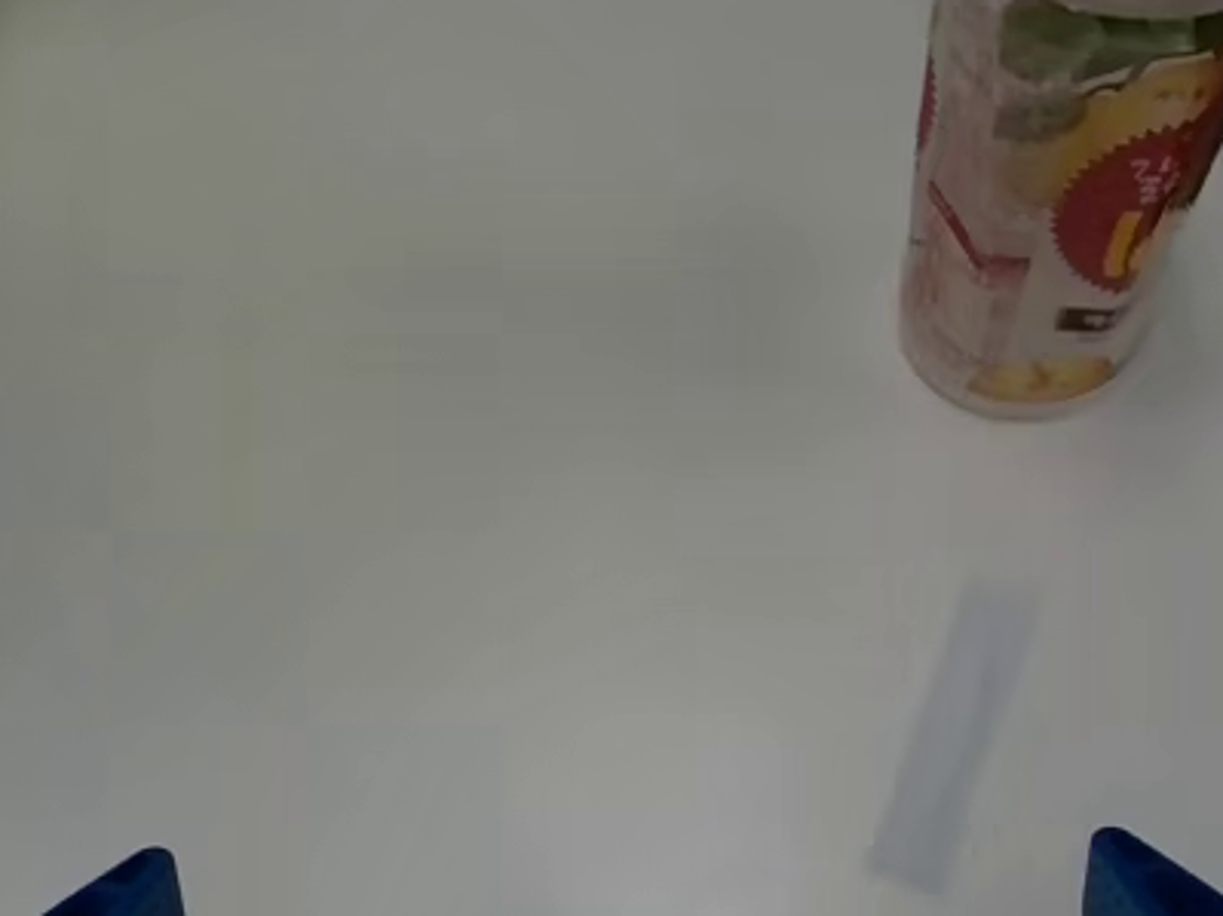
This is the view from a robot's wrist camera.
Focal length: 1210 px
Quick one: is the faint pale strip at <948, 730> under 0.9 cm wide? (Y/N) N
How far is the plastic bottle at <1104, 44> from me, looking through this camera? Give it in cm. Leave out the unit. 22
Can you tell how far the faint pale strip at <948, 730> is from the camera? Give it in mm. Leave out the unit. 305
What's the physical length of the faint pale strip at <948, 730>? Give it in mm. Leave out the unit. 83
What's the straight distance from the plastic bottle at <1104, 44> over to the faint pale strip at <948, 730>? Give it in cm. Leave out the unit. 16
